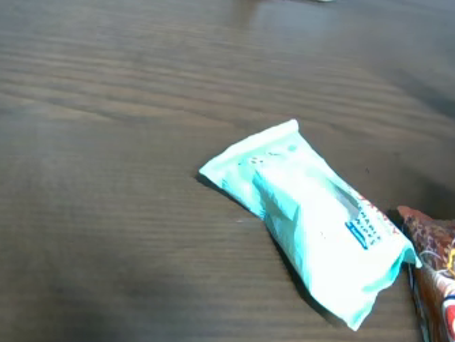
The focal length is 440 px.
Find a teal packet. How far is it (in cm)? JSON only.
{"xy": [349, 248], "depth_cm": 22.9}
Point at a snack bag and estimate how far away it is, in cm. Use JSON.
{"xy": [446, 241], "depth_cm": 25.2}
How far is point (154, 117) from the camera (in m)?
0.304
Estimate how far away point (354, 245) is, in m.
0.230
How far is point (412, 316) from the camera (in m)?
0.251
